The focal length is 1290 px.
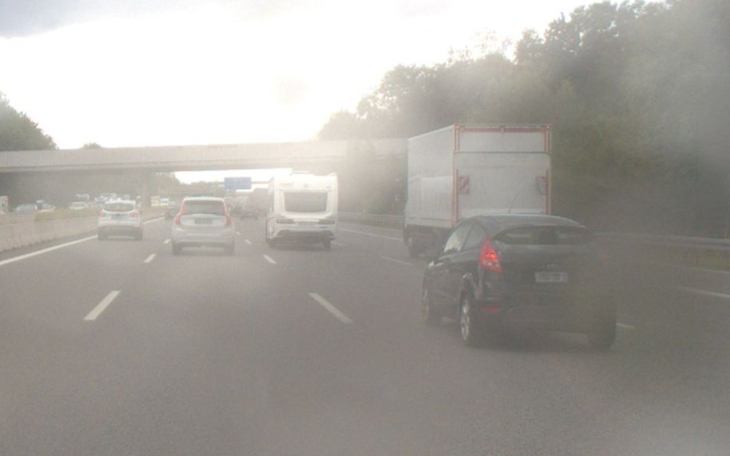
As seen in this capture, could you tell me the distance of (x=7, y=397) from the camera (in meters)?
10.5

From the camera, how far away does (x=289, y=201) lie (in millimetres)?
44437

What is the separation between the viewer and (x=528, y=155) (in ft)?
107

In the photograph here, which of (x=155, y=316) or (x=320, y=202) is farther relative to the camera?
(x=320, y=202)

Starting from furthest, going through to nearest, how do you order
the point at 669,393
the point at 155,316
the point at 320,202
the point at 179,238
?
the point at 320,202
the point at 179,238
the point at 155,316
the point at 669,393

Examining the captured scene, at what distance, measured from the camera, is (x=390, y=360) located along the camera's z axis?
13.5 m

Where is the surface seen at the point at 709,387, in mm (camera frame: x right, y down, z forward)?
(3040, 1345, 11913)

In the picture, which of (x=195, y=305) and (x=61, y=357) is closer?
(x=61, y=357)

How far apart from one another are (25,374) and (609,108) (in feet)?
75.0

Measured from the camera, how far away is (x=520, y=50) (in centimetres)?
3244

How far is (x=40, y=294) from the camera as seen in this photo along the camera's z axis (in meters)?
22.8

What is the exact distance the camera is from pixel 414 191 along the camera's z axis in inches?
1282

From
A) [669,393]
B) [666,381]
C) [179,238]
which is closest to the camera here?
[669,393]

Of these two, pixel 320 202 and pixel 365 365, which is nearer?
pixel 365 365

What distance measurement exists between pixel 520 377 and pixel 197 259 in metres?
25.9

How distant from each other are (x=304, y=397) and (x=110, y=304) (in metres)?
10.6

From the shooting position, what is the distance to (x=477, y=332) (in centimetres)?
1330

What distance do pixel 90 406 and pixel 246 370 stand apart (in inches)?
102

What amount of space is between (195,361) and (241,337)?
246cm

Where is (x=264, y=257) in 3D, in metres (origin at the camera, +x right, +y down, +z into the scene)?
(-3.18, 0.89, 40.92)

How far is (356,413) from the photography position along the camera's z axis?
33.5 ft

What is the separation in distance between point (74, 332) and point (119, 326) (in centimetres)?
94

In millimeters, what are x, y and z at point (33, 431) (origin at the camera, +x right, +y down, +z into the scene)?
(-2300, 1354, 8848)
